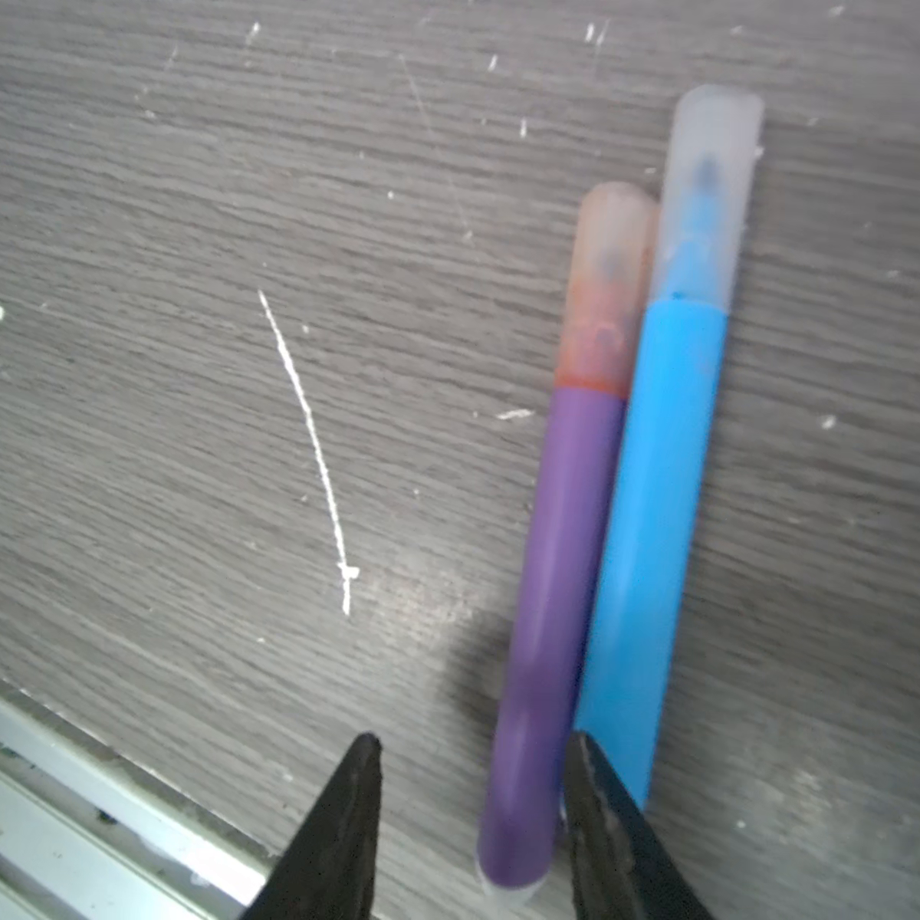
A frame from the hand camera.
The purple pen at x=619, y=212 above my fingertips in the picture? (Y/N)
Y.
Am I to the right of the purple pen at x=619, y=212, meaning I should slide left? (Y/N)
N
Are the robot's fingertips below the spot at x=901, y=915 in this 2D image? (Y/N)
N.
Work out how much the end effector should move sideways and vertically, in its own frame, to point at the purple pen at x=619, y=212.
Right by 0.02 m, then up by 0.08 m.
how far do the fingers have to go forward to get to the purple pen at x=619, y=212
About 0.05 m.
